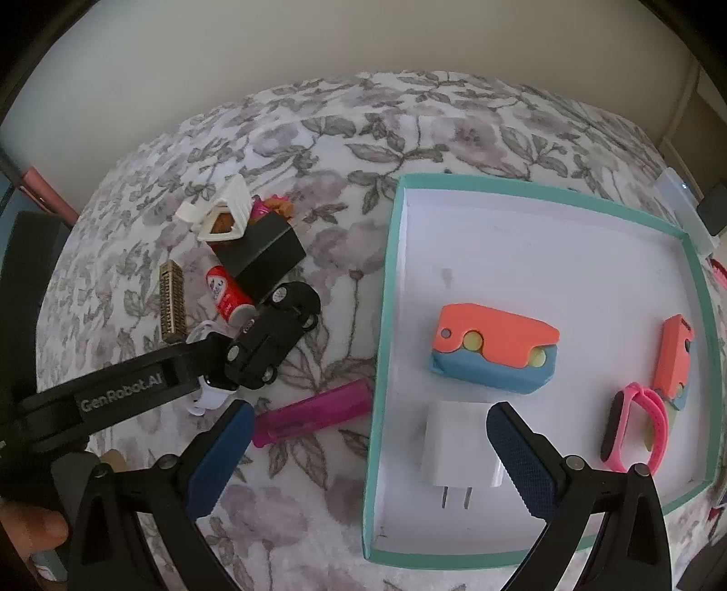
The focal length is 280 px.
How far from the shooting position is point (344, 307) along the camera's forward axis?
0.182 meters

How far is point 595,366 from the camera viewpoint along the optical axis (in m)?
0.137

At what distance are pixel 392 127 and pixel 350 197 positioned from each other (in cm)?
10.2

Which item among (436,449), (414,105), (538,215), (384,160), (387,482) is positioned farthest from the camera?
(414,105)

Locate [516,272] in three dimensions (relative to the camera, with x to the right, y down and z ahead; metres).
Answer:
(0.099, -0.032, 0.167)

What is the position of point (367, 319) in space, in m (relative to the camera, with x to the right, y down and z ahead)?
(-0.001, -0.001, 0.176)

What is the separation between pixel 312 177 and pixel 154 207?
0.229 meters

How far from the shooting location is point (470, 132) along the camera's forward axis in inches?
8.37

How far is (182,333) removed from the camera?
191mm

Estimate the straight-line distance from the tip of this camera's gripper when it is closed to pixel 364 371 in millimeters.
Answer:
38

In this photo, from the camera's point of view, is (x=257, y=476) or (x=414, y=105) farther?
(x=414, y=105)

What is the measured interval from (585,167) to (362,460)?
0.323m

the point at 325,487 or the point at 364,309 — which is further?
the point at 364,309

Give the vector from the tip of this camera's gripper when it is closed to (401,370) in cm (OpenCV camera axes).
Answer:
(1.8, -0.7, 3.0)

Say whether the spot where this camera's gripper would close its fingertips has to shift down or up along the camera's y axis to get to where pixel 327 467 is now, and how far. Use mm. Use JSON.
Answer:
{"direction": "down", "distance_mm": 51}

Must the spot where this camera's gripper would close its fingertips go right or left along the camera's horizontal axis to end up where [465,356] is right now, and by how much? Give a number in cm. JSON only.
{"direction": "right", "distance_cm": 4.8}

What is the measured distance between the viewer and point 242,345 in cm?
15.0

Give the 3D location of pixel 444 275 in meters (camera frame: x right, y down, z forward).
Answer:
(0.049, -0.029, 0.175)

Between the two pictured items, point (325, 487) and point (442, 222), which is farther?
point (442, 222)

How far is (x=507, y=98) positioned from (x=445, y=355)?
0.348 meters

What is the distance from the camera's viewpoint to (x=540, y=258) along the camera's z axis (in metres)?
0.167

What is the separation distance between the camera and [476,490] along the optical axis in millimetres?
129

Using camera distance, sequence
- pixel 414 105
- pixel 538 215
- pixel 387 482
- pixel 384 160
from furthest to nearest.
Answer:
pixel 414 105 > pixel 384 160 > pixel 538 215 > pixel 387 482

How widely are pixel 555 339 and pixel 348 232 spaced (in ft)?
0.518

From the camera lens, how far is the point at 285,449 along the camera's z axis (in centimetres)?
15.7

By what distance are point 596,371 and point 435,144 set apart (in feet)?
0.763

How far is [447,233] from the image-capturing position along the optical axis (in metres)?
0.184
